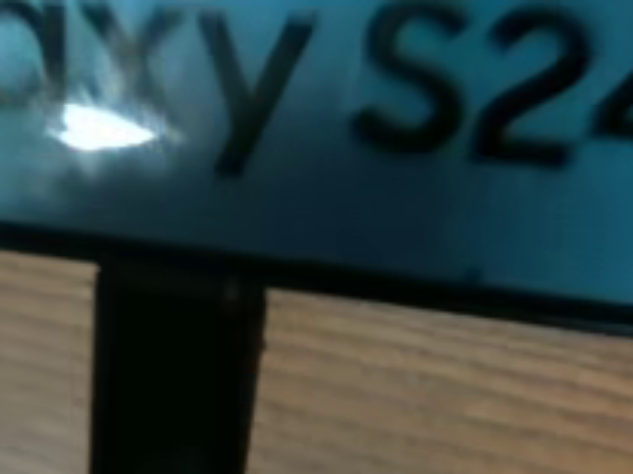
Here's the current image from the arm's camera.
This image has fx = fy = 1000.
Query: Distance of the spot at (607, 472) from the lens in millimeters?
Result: 319mm
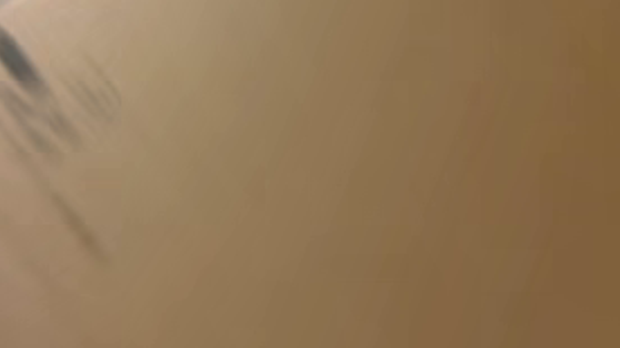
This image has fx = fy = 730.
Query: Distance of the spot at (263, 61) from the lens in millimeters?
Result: 684mm
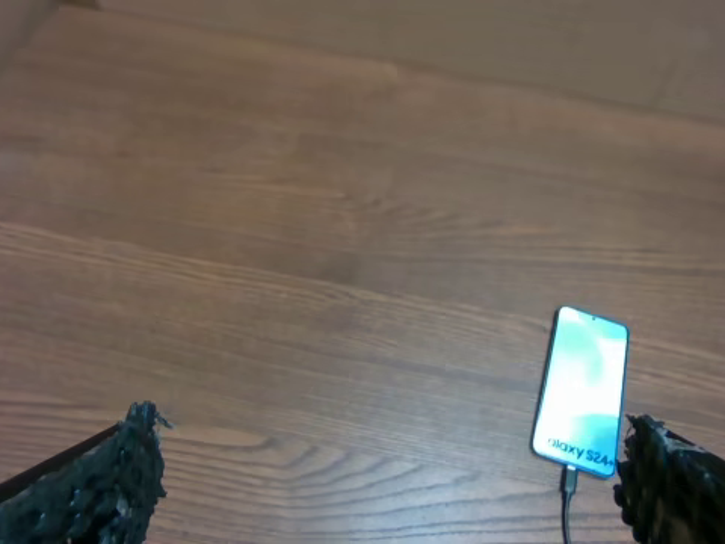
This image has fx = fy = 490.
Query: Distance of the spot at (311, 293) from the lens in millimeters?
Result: 507mm
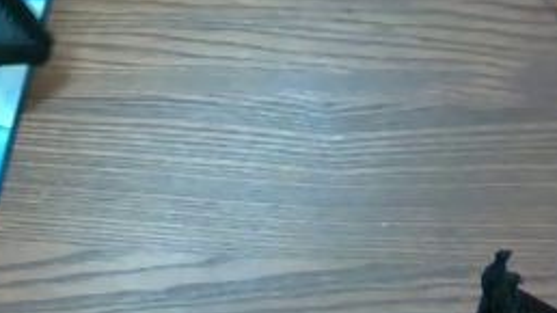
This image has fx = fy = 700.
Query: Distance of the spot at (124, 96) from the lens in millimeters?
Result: 419mm
